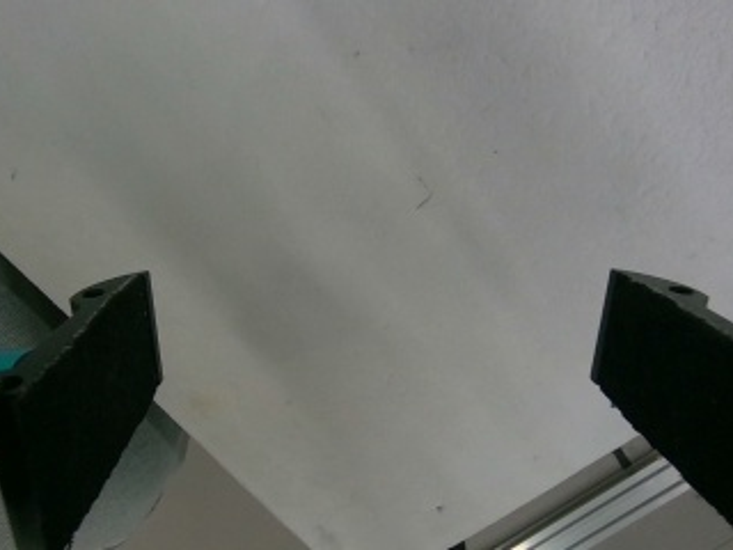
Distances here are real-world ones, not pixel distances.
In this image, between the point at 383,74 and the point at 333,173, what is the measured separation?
0.089 feet

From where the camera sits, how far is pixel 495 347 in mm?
148

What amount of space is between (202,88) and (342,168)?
0.131 feet

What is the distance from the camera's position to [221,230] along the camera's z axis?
0.129 metres

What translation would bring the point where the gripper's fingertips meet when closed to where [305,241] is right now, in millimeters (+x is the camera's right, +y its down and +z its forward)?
(-15, -15, 20)

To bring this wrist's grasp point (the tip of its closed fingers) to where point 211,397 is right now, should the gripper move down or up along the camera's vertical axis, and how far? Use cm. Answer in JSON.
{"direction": "down", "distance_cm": 2.9}

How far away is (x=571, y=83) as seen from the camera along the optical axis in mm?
131

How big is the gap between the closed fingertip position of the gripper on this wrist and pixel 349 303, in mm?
27

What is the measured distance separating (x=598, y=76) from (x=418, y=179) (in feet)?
0.171

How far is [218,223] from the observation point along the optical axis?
0.129m

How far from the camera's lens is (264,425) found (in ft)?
0.479

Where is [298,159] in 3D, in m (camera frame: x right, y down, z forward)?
(-0.018, -0.030, 0.127)

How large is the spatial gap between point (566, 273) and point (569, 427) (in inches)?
1.95

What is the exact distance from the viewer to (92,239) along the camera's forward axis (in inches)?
4.94

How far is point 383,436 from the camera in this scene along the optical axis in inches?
5.98

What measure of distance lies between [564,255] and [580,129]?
0.034 metres

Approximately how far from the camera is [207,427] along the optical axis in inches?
5.67

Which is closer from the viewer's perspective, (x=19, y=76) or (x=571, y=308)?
(x=19, y=76)

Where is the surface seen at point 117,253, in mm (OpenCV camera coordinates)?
(-66, -6, 127)

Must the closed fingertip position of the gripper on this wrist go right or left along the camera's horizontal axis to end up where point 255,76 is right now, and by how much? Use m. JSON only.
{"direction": "left", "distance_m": 0.026}

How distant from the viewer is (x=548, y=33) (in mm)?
127

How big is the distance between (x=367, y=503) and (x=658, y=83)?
14.4cm

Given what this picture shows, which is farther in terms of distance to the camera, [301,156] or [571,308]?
[571,308]

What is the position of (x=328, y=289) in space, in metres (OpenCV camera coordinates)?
(-0.011, 0.004, 0.137)
